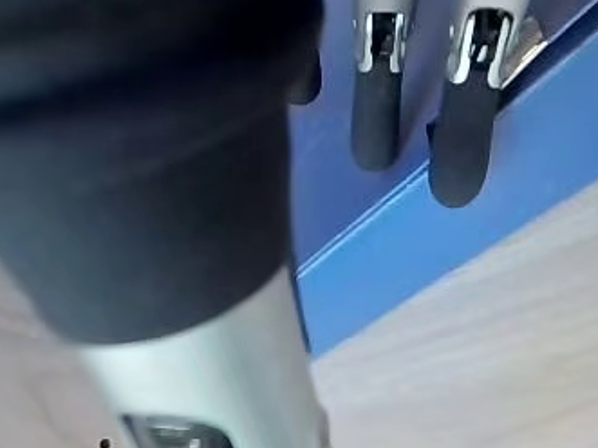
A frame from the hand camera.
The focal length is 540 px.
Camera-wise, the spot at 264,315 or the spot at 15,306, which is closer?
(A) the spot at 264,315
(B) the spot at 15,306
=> (A) the spot at 264,315
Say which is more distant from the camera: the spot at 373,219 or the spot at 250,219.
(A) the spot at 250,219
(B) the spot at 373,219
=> (B) the spot at 373,219
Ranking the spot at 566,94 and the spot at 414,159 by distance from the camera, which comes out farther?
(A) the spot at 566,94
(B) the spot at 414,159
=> (B) the spot at 414,159
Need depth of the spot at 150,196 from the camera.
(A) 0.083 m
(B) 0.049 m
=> (B) 0.049 m
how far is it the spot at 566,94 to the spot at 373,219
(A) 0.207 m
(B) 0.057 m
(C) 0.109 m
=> (B) 0.057 m
